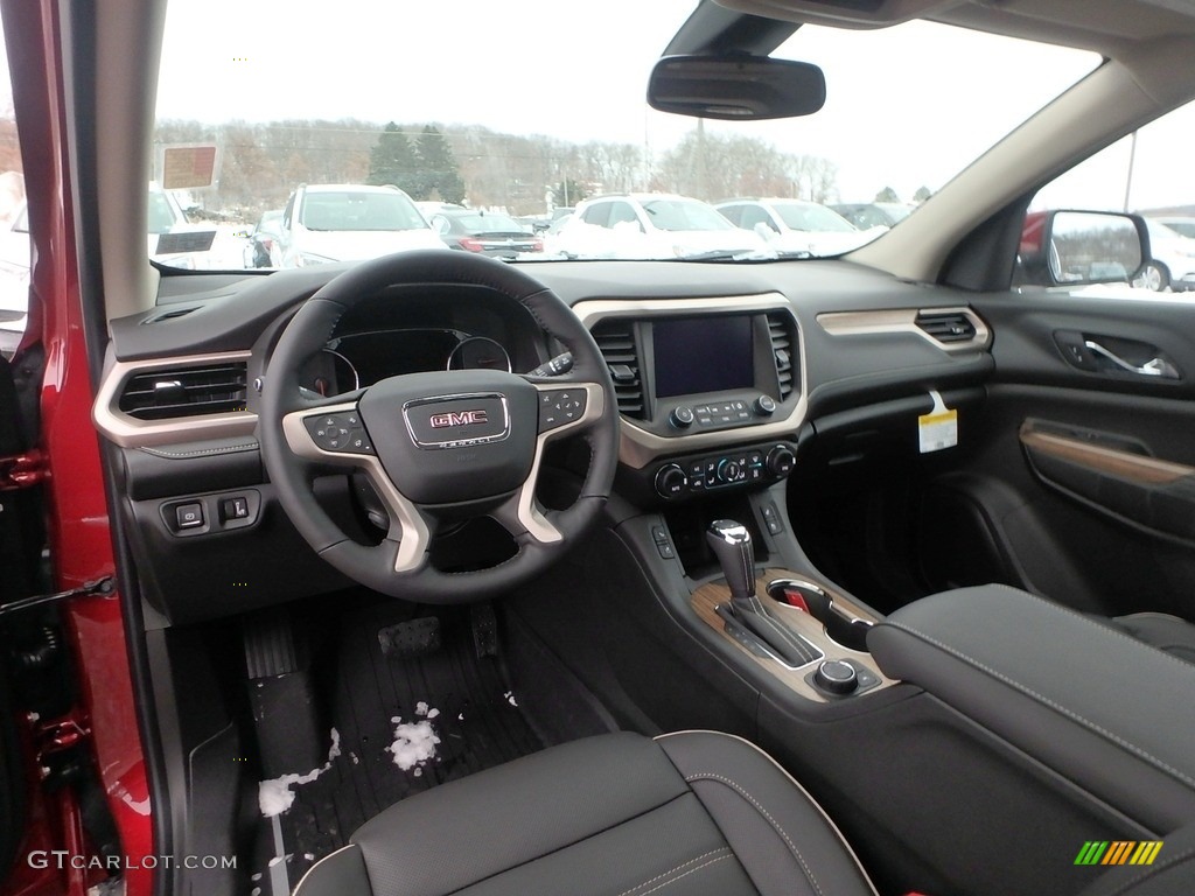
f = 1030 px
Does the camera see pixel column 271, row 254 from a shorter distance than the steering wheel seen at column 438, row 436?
no

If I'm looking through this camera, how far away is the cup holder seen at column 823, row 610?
1.29m

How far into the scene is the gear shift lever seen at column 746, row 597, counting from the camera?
1.25m

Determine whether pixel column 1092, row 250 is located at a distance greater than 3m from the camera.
no

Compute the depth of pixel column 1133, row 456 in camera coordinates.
1.53m

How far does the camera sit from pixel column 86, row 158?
1.01m

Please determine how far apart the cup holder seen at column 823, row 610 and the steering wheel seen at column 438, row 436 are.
0.56m

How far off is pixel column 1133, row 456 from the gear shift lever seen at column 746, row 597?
0.70m

